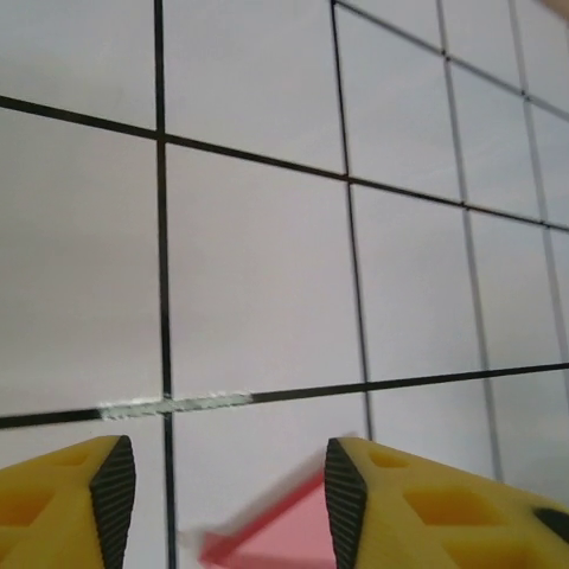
> Fingertips: closer than 0.25 metres to the paper plane @ x=279, y=536? Return JSON.
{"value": true}
